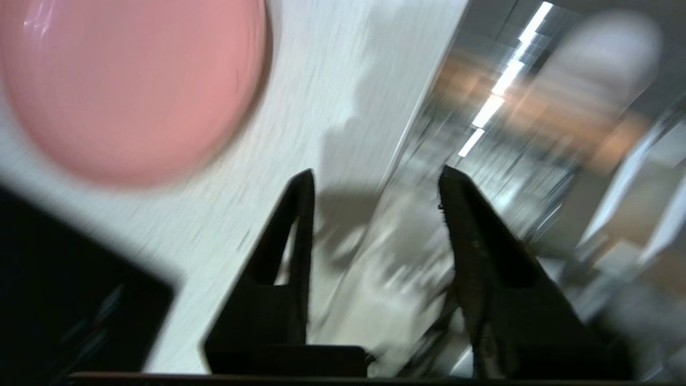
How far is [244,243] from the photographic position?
23.7 centimetres

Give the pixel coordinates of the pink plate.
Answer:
(128, 80)

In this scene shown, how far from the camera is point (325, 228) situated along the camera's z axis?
226 millimetres

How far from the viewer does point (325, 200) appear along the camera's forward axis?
0.740 ft
